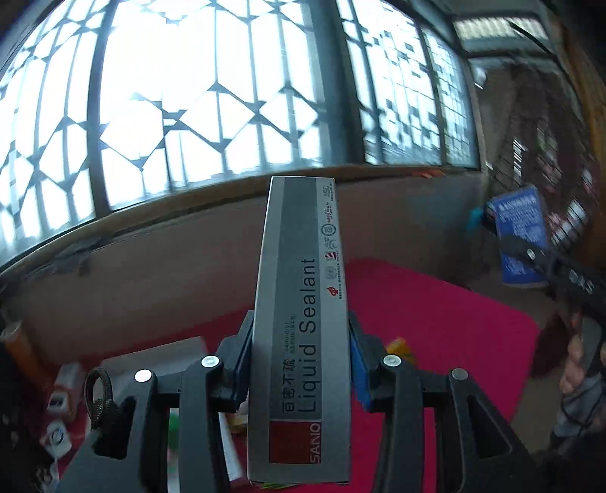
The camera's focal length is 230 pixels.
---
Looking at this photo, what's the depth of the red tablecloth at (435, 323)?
409 mm
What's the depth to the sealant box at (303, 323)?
98 mm
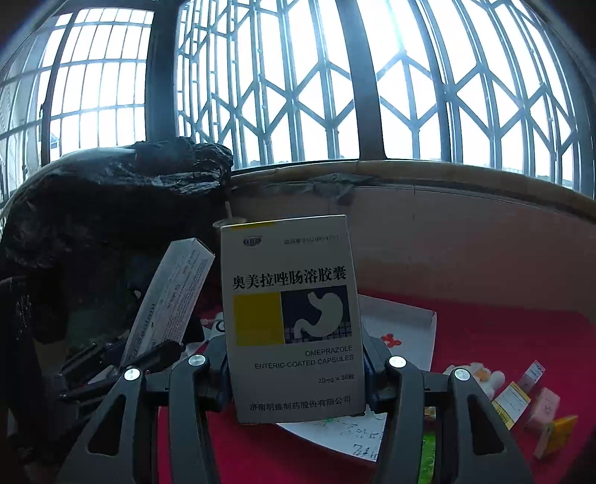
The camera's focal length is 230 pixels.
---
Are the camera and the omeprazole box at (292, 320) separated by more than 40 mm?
yes
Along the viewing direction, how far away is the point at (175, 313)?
156 mm
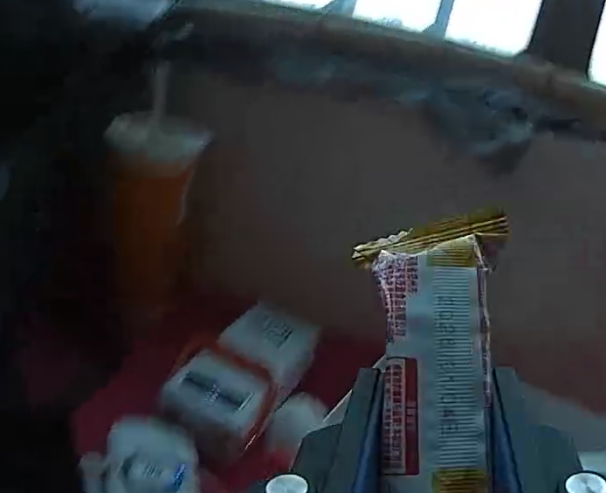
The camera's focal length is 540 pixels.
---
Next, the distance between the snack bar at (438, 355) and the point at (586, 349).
443 mm
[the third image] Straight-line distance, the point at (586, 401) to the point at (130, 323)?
457 mm
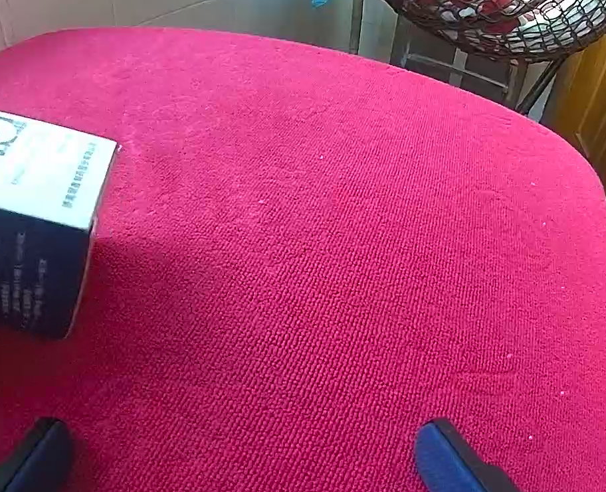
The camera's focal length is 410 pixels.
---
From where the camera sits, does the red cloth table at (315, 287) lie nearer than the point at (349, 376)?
no
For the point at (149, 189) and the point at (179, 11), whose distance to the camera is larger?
the point at (179, 11)
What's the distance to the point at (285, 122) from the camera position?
218 mm
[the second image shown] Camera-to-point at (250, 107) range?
741 mm
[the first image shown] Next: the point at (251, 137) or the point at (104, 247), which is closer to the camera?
the point at (104, 247)
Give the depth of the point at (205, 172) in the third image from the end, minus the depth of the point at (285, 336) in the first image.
415 mm
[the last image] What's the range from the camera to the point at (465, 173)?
212 mm
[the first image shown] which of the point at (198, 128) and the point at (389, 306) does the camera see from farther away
the point at (198, 128)
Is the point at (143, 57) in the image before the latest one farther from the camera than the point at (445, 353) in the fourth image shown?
yes
